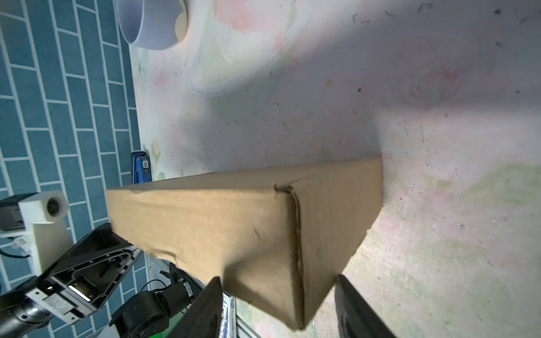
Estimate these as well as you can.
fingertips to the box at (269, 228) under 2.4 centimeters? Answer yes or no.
no
